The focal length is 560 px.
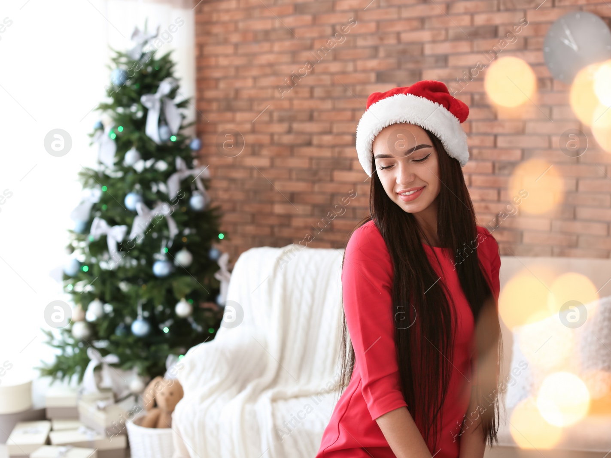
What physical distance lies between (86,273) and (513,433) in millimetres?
2085

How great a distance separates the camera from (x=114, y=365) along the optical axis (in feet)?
9.27

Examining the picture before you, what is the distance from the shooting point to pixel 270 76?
139 inches

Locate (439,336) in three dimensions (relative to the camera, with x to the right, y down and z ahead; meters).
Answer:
(0.28, 0.23, 1.19)

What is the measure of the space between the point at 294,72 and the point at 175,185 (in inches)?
43.7

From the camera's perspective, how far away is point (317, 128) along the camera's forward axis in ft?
11.1

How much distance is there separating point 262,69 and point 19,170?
153 centimetres

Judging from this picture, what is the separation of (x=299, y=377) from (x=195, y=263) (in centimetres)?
83

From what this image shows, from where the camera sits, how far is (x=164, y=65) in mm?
2909

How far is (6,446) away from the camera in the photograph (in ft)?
8.90

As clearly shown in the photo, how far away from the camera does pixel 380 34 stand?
3133 millimetres

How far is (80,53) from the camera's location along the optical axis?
3.12 metres

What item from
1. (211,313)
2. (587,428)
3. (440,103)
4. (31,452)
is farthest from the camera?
(211,313)

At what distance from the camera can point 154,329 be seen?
2915 mm

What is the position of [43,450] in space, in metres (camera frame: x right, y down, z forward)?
(-1.16, 0.98, 2.51)

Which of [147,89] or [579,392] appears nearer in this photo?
[579,392]

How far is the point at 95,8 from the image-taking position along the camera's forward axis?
316 cm

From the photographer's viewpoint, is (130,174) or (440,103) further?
(130,174)

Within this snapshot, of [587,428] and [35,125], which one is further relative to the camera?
[35,125]

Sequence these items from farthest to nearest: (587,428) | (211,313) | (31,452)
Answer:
(211,313) → (31,452) → (587,428)

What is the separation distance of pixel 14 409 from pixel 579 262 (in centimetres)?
275

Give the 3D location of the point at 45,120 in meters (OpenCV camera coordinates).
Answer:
(-1.36, -0.57, 2.98)

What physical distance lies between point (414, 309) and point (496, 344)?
26cm
